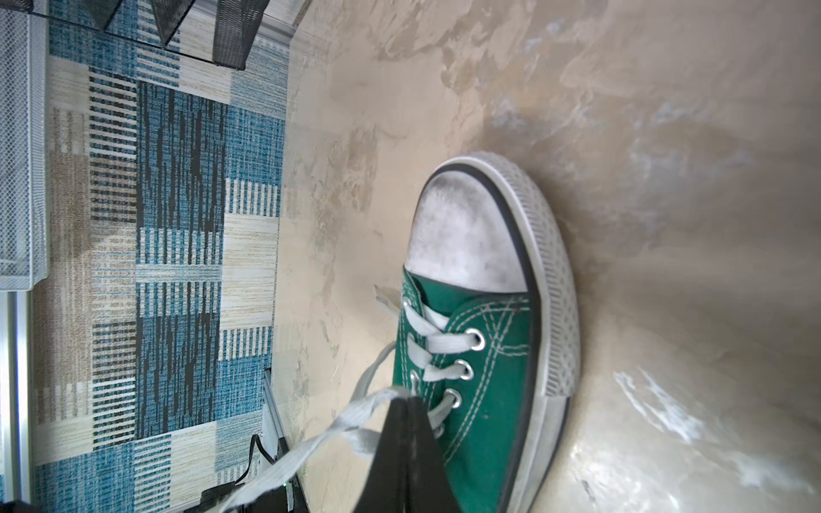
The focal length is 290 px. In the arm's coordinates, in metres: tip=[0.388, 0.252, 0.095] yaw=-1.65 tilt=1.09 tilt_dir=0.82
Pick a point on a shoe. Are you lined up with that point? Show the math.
Shoe: at (488, 319)
Going straight down, the gripper lands at: (493, 390)
Gap right in the image ≈ 0.005 m
Gap up in the image ≈ 0.027 m
Image right, in the arm's axes = (cos(yaw), sin(yaw)) = (cos(-1.65), sin(-1.65)) = (-0.079, -0.997)
Image up, in the arm's axes = (-sin(yaw), cos(yaw)) = (0.997, -0.079)
Move = gap right * image right + gap up * image up = 0.005 * (-0.079, -0.997) + 0.027 * (0.997, -0.079) = (0.027, -0.007) m
Goal = tip + move = (0.388, 0.252) + (0.027, -0.007) = (0.415, 0.245) m
Distance to move = sqrt(0.027^2 + (-0.007)^2) = 0.028 m
Lined up (within 0.02 m)? 0.028 >= 0.02, so no
